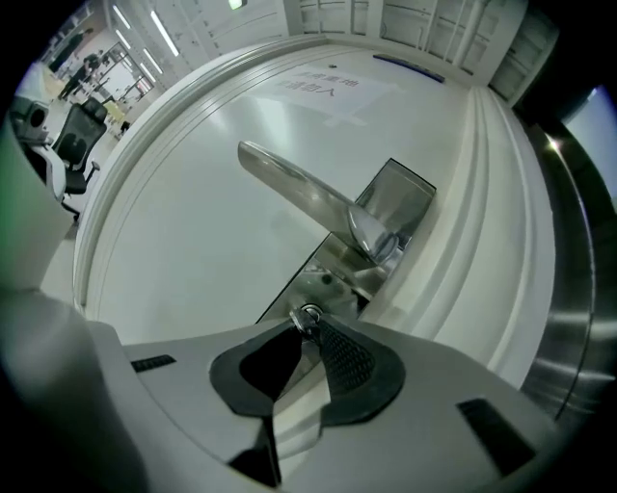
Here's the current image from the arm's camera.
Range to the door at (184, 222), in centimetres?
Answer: About 17.1 centimetres
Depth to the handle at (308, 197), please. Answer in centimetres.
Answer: About 8.2 centimetres
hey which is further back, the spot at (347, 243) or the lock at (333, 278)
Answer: The lock at (333, 278)
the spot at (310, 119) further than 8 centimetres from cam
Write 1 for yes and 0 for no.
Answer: 1
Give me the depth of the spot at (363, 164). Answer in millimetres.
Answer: About 158 millimetres
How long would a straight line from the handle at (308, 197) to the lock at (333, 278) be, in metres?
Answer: About 0.074 metres
